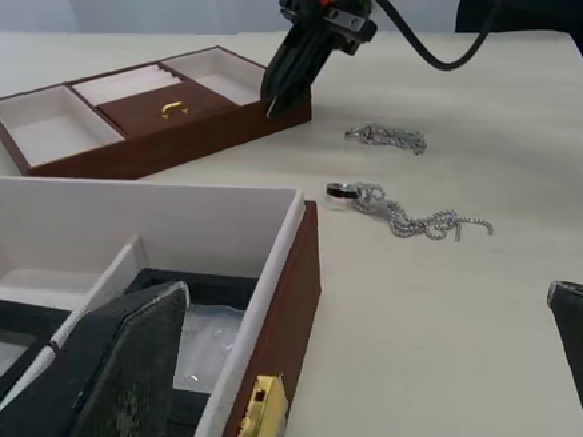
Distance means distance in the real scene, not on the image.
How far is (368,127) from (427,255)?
0.509ft

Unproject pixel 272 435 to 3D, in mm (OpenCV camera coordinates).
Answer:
(-5, 59, 142)

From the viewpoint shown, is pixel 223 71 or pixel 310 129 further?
pixel 223 71

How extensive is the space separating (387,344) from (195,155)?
0.223m

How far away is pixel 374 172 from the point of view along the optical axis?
1.146 ft

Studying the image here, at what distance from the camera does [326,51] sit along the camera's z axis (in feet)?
1.259

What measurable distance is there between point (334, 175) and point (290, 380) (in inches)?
7.32

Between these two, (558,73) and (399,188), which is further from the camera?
(558,73)

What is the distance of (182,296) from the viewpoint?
0.333ft

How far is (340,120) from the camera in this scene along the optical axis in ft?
1.414

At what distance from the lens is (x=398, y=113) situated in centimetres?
43.3

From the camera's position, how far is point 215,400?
13.2 centimetres

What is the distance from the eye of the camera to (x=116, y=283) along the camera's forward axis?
230 millimetres

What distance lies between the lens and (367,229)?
29.4cm

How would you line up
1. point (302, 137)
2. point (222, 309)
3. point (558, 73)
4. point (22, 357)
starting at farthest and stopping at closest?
point (558, 73) → point (302, 137) → point (222, 309) → point (22, 357)

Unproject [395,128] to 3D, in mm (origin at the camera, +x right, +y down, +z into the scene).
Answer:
(80, -69, 406)

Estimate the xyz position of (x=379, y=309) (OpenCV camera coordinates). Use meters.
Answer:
(0.040, 0.041, 0.237)

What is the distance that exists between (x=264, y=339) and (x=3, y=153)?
1.145 feet

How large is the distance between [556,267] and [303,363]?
13.5cm

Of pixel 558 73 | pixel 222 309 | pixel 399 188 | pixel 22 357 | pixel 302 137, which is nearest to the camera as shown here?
pixel 22 357

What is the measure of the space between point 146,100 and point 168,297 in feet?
1.259

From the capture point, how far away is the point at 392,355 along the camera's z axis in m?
0.213

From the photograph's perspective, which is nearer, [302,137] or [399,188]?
[399,188]
